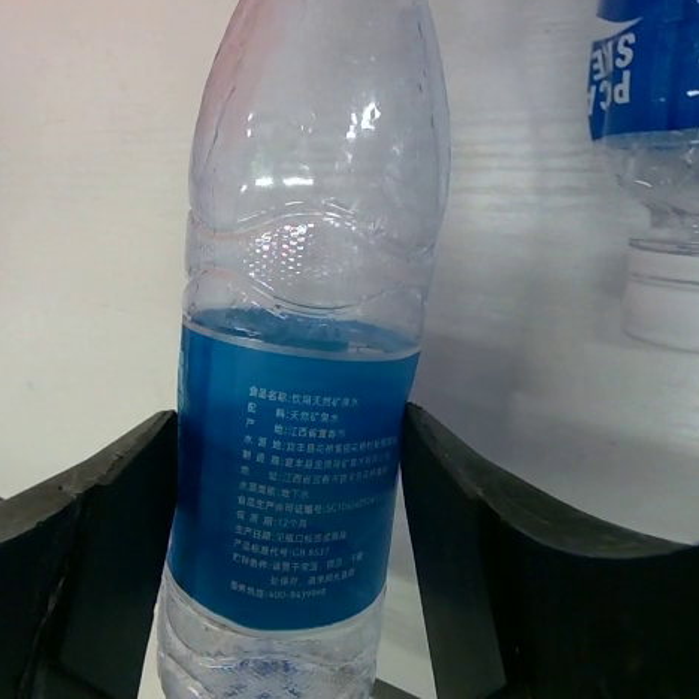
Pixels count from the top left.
Measured across, the label at pixel 287,430 comes to 50mm.
